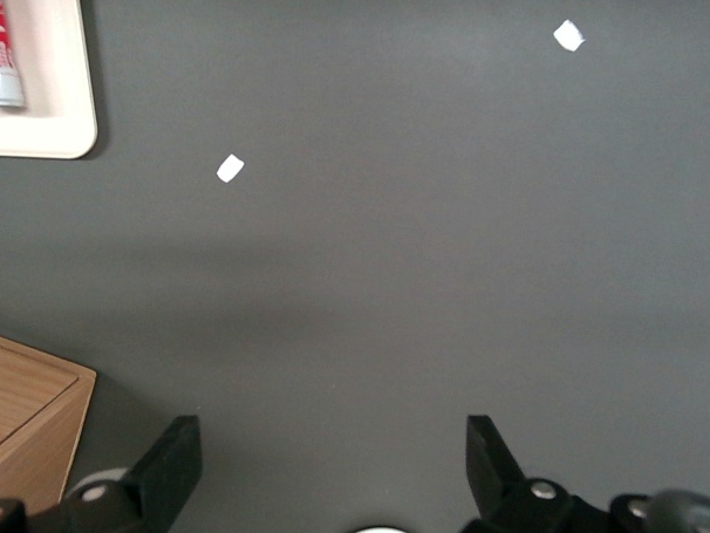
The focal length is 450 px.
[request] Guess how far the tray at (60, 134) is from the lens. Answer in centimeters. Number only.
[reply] 48.3
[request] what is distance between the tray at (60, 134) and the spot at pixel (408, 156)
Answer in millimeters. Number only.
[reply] 375
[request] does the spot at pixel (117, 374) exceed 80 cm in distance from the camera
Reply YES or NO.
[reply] NO.
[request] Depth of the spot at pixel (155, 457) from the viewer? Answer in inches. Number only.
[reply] 4.4
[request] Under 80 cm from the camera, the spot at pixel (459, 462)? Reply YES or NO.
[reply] YES.
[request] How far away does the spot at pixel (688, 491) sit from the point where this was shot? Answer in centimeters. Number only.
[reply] 62.1
